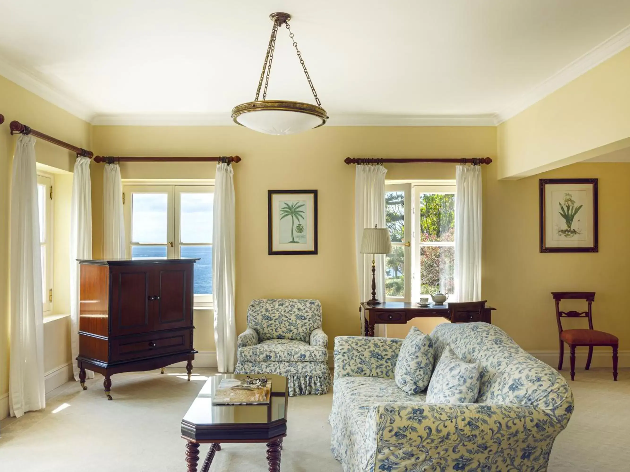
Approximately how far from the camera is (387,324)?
5616 millimetres

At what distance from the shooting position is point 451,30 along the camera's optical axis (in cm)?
316

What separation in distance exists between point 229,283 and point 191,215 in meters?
0.98

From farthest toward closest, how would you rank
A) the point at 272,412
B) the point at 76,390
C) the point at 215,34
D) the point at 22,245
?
1. the point at 76,390
2. the point at 22,245
3. the point at 215,34
4. the point at 272,412

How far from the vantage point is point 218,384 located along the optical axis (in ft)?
10.9

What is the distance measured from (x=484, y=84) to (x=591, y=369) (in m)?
3.43

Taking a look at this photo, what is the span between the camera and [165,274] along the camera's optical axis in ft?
15.7

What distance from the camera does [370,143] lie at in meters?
5.47

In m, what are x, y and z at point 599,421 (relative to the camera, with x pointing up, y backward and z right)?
(-1.48, -3.82, 2.26)

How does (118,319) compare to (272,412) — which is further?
(118,319)

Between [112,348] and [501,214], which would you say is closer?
[112,348]

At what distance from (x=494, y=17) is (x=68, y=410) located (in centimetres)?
438

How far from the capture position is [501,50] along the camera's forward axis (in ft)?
11.5

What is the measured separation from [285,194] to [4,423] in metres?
3.25

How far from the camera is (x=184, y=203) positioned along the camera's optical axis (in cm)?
566

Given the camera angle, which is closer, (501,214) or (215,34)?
(215,34)

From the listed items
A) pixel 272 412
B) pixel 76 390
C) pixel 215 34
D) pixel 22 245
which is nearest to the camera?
pixel 272 412

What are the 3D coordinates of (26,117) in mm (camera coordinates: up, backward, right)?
(1005, -4200, -2444)

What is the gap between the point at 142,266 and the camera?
4627mm

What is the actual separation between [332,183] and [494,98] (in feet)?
6.20

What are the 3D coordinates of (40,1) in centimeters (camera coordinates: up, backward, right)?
(134, -282, -156)

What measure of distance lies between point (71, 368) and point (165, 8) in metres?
3.79

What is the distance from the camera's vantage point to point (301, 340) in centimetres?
498
